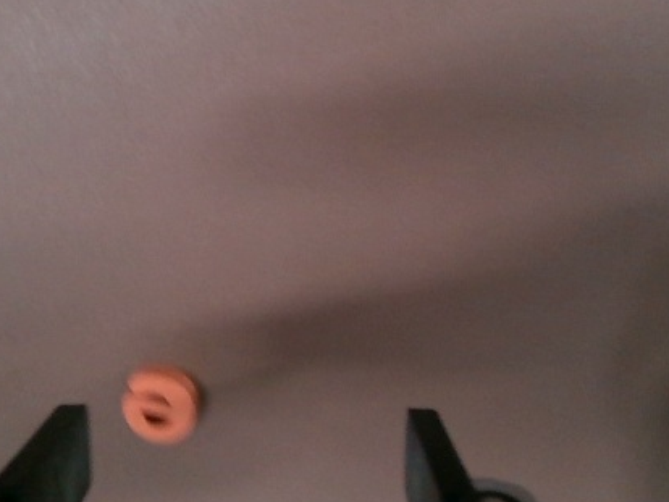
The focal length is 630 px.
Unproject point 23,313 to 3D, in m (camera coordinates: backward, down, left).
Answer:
(-0.216, 0.022, 0.110)

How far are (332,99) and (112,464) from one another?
0.515 feet

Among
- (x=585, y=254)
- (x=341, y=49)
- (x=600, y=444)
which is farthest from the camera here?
(x=600, y=444)

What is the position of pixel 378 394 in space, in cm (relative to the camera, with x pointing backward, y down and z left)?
(-22.8, 5.1, -1.5)

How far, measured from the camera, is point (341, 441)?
9.20 inches

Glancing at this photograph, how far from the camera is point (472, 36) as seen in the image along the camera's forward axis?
0.19 m

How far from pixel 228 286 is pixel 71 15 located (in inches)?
4.01

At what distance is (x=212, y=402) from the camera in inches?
8.97

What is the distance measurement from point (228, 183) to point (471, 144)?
0.261ft

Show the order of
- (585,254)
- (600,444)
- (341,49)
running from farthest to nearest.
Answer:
(600,444) → (585,254) → (341,49)

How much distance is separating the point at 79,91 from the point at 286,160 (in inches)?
2.78

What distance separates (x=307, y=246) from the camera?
0.21m

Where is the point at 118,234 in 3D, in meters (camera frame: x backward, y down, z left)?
(-0.208, -0.006, 0.073)

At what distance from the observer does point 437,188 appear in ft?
0.68

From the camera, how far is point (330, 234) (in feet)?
0.69

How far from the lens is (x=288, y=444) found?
23.4 cm

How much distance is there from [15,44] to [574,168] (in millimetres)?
184

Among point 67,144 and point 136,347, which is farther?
point 136,347

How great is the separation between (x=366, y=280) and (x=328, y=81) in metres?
0.07

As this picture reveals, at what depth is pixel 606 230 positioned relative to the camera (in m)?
0.21

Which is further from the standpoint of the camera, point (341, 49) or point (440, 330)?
point (440, 330)

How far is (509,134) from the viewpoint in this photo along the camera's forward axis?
0.20m
